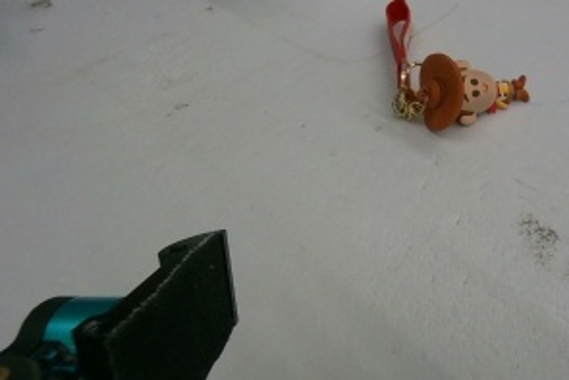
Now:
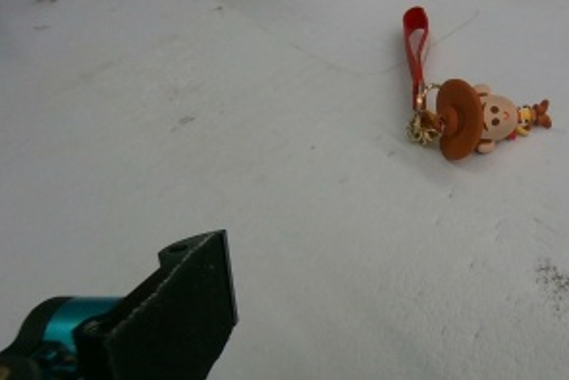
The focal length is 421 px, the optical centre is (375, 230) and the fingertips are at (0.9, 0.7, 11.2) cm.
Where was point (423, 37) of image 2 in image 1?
[405, 26]
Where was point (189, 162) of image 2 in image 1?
[185, 143]
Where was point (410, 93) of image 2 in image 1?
[394, 75]
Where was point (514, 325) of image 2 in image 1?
[500, 272]
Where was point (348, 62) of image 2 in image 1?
[334, 51]
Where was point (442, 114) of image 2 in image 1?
[425, 87]
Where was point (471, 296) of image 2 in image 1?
[459, 248]
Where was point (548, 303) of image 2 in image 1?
[532, 252]
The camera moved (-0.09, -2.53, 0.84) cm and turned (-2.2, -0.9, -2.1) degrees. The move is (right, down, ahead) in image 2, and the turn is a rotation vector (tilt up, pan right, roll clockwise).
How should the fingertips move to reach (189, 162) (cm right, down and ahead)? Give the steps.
In image 1: (185, 143)
Lens distortion: small
Corrected for the turn = (185, 143) rotated by (2.2, 0.9, 2.1) degrees = (195, 120)
Parallax in y = 120 - 162 = -42 px
Pixels from centre = 120 - 230 = -110 px
Depth = (focal length * move down - pixels from centre * move ahead) / parallax = (421 * (-2.53) - (-110) * 0.84) / (-42) = (-1065.13 - (-92.4)) / (-42) = -972.73 / (-42) = 23.2 cm
Right of the camera = (x - centre x) * depth / focal length = (189 - 375) * 23.2 / 421 = -10.2 cm
Down from the camera = (y - centre y) * depth / focal length = (162 - 230) * 23.2 / 421 = -3.7 cm
Offset = (right, down, depth) - fingertips = (-10.2, -3.7, 23.2) - (0.9, 0.7, 11.2) = (-11.1, -4.4, 12.0) cm
Would closing now pinch that exact spot? no
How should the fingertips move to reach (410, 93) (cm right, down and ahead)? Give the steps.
In image 1: (394, 75)
Lens distortion: small
Corrected for the turn = (394, 75) rotated by (2.2, 0.9, 2.1) degrees = (407, 57)
Parallax in y = 57 - 93 = -36 px
Pixels from centre = 57 - 230 = -173 px
Depth = (focal length * move down - pixels from centre * move ahead) / parallax = (421 * (-2.53) - (-173) * 0.84) / (-36) = (-1065.13 - (-145.32)) / (-36) = -919.81 / (-36) = 25.6 cm
Right of the camera = (x - centre x) * depth / focal length = (410 - 375) * 25.6 / 421 = 2.1 cm
Down from the camera = (y - centre y) * depth / focal length = (93 - 230) * 25.6 / 421 = -8.3 cm
Offset = (right, down, depth) - fingertips = (2.1, -8.3, 25.6) - (0.9, 0.7, 11.2) = (1.2, -9.0, 14.4) cm
Would closing now pinch that exact spot? no
